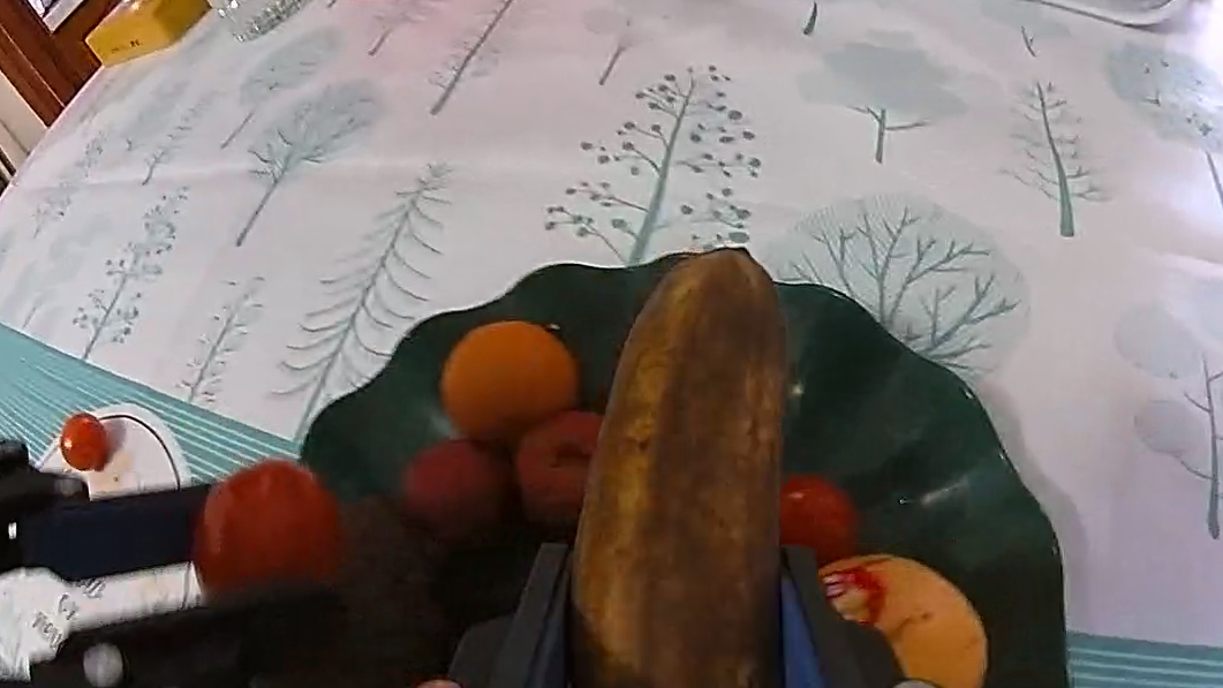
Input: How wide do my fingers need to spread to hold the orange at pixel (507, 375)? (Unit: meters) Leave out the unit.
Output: 0.040
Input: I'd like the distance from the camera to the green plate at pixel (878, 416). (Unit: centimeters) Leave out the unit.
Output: 19.2
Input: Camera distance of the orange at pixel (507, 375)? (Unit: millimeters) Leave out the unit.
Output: 195
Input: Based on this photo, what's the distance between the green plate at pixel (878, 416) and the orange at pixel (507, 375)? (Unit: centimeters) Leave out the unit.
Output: 10.5
